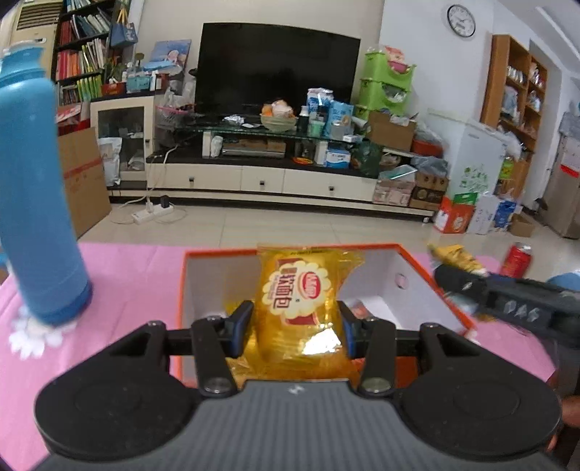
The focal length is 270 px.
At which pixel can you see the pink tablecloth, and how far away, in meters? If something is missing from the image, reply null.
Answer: <127, 275>, 0.37m
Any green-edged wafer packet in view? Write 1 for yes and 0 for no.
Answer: 0
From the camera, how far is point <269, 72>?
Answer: approx. 1.44m
